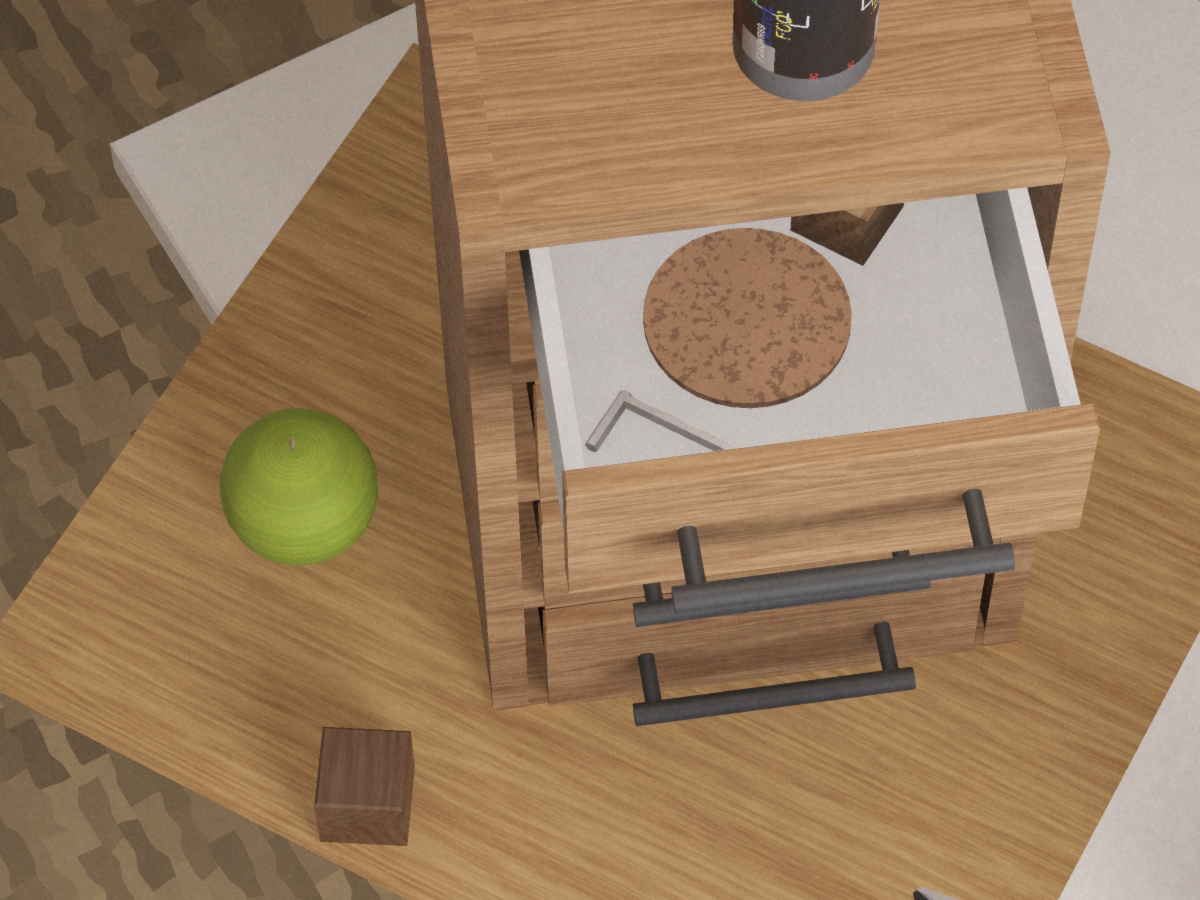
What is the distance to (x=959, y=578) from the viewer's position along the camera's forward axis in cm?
174.8

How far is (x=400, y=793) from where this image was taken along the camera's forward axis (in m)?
1.75

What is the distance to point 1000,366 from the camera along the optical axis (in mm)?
1544

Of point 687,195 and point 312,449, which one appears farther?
point 312,449

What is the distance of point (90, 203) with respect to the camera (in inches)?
111.05

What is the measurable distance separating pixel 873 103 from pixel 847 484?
16.0cm

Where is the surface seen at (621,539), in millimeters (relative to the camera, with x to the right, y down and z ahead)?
(8, 35, 1459)

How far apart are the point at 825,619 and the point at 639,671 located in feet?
0.31

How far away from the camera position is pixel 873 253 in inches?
61.92

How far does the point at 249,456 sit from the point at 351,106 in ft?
0.89

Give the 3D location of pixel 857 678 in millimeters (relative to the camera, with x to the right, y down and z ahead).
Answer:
(122, 108, 1758)

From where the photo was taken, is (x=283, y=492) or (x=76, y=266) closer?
(x=283, y=492)

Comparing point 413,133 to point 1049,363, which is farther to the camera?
point 413,133

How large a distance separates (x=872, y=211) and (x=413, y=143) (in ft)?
1.67

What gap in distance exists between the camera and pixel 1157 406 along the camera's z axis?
75.15 inches

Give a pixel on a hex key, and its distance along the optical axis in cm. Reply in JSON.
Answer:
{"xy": [654, 416], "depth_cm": 152.7}

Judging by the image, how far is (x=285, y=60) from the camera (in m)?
2.89

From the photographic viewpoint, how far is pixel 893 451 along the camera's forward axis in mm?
1433
